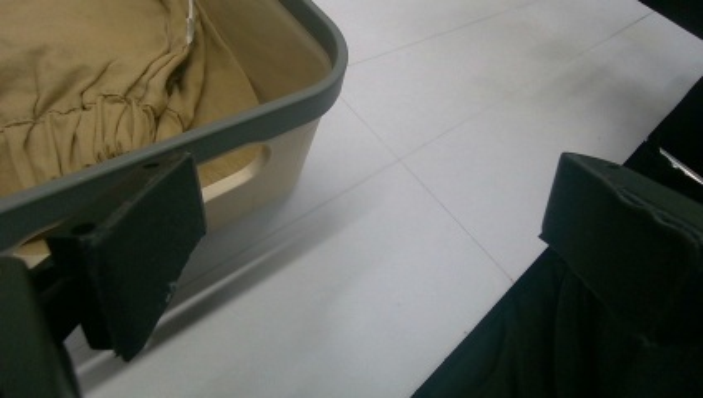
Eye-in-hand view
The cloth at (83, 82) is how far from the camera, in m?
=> about 0.168 metres
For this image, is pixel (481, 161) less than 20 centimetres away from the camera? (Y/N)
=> N
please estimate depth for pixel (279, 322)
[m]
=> about 0.174 metres
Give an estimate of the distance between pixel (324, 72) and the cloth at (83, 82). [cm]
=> about 11.3 centimetres
